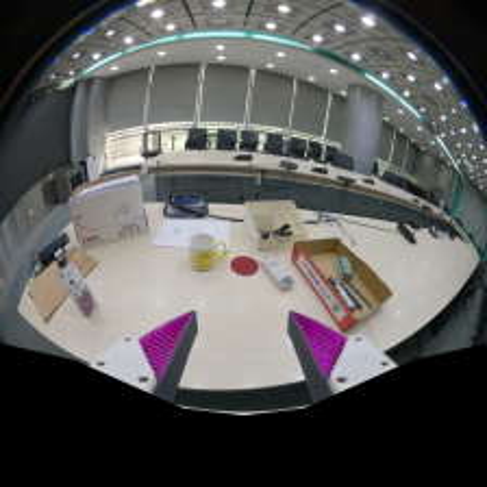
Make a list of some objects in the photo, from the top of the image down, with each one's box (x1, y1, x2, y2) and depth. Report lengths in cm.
- black office chair: [217, 128, 237, 150]; 434.3 cm
- black office chair: [185, 128, 211, 150]; 400.2 cm
- black office chair: [239, 130, 259, 152]; 457.9 cm
- black office chair: [263, 133, 283, 154]; 456.5 cm
- black office chair: [287, 137, 307, 159]; 478.2 cm
- black office chair: [307, 141, 322, 163]; 506.9 cm
- black office chair: [324, 146, 339, 163]; 512.5 cm
- black office chair: [333, 152, 354, 172]; 307.5 cm
- black desk phone: [163, 189, 209, 217]; 84.7 cm
- white paper sheet: [152, 220, 230, 250]; 71.9 cm
- white yellow mug: [189, 233, 228, 272]; 53.8 cm
- red cardboard box: [291, 239, 391, 333]; 67.7 cm
- white remote control: [261, 254, 294, 291]; 54.5 cm
- red round coaster: [230, 257, 259, 276]; 61.3 cm

